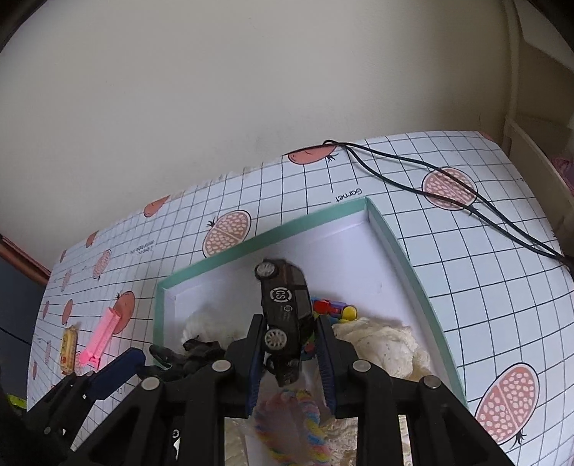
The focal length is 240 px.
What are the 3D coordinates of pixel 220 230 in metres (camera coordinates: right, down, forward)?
(-0.081, -0.003, 0.280)

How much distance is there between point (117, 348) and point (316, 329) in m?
0.29

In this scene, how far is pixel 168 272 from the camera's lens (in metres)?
0.27

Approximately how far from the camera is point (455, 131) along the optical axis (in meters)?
0.25

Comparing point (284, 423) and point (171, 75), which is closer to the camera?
point (284, 423)

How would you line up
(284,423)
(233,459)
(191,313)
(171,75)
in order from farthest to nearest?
(171,75)
(191,313)
(284,423)
(233,459)

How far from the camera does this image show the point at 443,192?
0.671 feet

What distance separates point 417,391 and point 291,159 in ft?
0.98

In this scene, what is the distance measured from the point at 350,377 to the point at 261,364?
0.04m

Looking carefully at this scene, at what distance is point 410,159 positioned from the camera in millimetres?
231

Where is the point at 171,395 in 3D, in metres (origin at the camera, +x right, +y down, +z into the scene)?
(-0.040, 0.054, 0.059)

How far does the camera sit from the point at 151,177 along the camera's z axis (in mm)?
404

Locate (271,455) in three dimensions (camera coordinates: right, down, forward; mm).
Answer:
(-11, 157, 112)

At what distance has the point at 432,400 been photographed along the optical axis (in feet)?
0.17

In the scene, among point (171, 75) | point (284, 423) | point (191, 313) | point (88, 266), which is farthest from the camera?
point (88, 266)

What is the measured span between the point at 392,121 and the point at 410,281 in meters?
0.28

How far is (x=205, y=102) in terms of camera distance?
0.31 meters

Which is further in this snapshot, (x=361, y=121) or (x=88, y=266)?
(x=88, y=266)

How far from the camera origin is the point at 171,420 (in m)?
0.05

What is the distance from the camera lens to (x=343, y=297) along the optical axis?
17.9cm

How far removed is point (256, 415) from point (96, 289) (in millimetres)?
395

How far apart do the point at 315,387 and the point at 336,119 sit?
0.34 metres

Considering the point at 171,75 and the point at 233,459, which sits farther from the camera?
the point at 171,75
